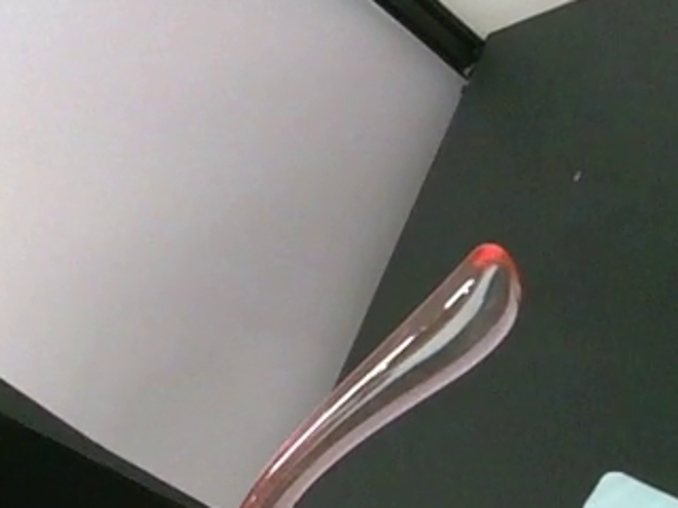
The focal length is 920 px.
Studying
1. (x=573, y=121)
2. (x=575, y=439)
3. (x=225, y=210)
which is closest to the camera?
(x=575, y=439)

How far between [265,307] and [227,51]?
0.747ft

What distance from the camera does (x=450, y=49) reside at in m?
0.927

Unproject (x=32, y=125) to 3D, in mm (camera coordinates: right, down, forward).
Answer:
(-243, -101, 724)

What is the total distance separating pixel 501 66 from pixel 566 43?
0.077m

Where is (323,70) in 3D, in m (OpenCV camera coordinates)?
(-0.016, -0.168, 0.871)

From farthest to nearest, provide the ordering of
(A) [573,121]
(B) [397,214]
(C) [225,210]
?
1. (B) [397,214]
2. (C) [225,210]
3. (A) [573,121]

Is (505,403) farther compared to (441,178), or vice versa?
(441,178)

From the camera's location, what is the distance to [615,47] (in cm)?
72.7

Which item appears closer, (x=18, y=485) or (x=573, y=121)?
(x=18, y=485)

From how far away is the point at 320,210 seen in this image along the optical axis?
0.860m

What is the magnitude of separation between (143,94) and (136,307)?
179mm

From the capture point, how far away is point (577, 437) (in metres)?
0.539

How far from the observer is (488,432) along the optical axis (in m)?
0.599

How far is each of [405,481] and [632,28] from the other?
380mm

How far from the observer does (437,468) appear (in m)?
0.616

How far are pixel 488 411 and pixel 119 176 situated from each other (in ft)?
1.182

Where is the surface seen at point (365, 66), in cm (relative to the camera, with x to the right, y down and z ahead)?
(2.4, -17.7, 89.7)

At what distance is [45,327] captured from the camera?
0.718 m

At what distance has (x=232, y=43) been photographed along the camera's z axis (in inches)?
32.39

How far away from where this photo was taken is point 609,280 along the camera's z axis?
59.1cm

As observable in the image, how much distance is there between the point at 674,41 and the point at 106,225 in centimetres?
45.0

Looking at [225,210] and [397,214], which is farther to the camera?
[397,214]
